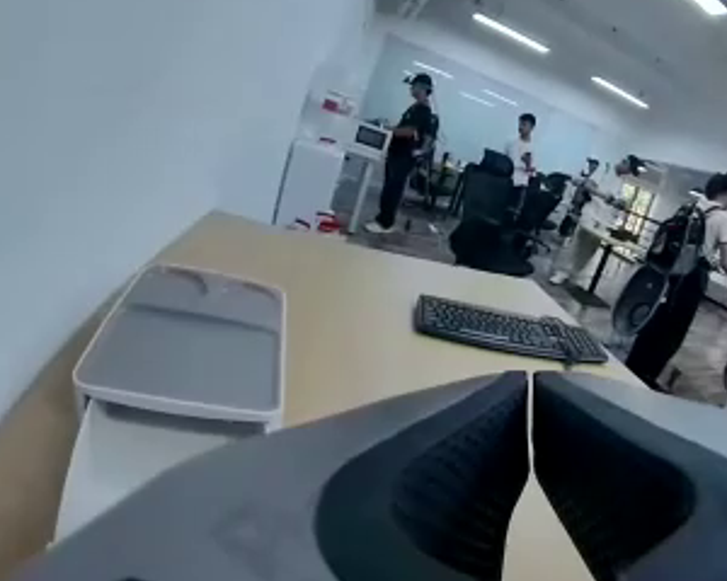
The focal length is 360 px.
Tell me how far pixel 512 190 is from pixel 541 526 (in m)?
2.56

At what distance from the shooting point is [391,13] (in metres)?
4.28

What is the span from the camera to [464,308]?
807mm

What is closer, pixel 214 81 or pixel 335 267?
pixel 214 81

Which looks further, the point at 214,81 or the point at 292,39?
the point at 292,39

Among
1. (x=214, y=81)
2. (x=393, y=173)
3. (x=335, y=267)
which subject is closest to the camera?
(x=214, y=81)

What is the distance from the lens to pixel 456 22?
4.11 m

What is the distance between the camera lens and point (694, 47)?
8.701 feet

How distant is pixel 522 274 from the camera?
235.0 centimetres

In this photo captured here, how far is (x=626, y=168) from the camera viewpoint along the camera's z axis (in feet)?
9.67

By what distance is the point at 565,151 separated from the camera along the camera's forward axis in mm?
4328

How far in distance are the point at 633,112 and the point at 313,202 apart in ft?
15.38

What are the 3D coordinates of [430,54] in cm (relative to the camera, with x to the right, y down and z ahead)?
(70.2, -320.2, 437.2)

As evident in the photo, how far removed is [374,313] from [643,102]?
5.39 meters

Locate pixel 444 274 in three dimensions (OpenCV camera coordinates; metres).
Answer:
(0.222, -0.040, 1.036)

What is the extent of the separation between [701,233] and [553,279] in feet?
7.25

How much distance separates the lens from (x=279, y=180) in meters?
2.06

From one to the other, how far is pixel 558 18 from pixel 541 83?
99.8 cm

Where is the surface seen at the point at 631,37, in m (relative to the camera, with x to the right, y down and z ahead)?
(3.515, -3.524, 3.346)

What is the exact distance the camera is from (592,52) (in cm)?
362.6

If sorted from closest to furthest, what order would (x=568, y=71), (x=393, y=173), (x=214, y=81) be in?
(x=214, y=81), (x=393, y=173), (x=568, y=71)

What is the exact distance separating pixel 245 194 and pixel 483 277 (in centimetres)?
88.5

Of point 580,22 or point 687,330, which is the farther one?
point 580,22
